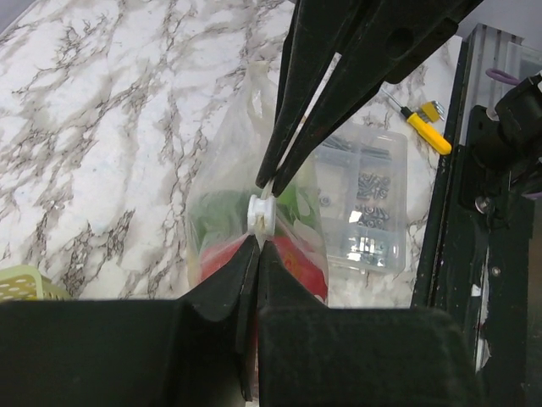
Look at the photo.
[request] How far is the surface at <366, 169> from where the picture was taken? Reply in plain English.
[reply] The image puts the surface at <366, 169> at a depth of 19.0 inches.
[request] How far apart are the surface at <523, 357> and the surface at <76, 138> in real space, point to point? Reply in plain English.
[reply] The surface at <523, 357> and the surface at <76, 138> sit about 25.7 inches from each other.
[request] Tell me how far into the scene the surface at <383, 13> sits, measured from the camera. Reply in plain English.
[reply] From where the picture was taken, the surface at <383, 13> is about 3.9 inches away.
[request] Is the surface at <135, 172> less than 40 inches out from the lens? True or false?
[reply] true
